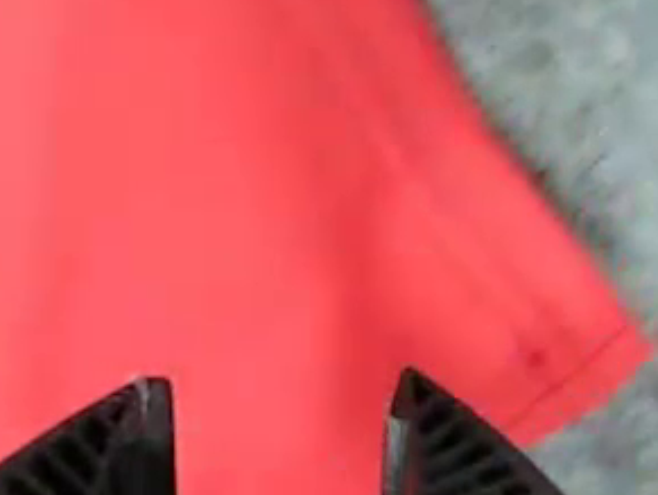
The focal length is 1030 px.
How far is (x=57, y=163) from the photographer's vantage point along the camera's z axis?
0.593 feet

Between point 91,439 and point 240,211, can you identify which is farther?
point 240,211

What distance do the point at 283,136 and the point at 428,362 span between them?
5.0 cm

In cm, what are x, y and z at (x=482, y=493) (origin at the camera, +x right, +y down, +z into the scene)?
(1.6, 2.5, 10.8)

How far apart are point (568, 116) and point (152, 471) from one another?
0.359 ft

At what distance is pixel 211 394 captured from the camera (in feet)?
0.625

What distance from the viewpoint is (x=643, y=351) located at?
0.669 feet

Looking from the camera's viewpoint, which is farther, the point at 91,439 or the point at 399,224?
the point at 399,224

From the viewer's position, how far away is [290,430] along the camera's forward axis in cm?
19.3

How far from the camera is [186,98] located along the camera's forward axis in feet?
0.601

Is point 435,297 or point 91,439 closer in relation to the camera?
point 91,439

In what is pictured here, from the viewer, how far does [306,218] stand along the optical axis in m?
0.189

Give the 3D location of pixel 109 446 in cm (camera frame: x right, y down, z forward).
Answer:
(-2.6, 2.4, 12.0)

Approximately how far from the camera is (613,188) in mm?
199

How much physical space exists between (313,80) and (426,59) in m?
0.021

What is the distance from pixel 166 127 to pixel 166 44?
0.049 ft

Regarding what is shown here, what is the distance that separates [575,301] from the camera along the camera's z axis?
200mm

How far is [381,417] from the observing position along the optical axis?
0.642 ft

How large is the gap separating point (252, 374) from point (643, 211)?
7.9 cm

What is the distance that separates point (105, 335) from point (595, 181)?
0.095m

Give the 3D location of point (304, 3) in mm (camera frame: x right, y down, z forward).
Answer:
(-4, -44, 185)
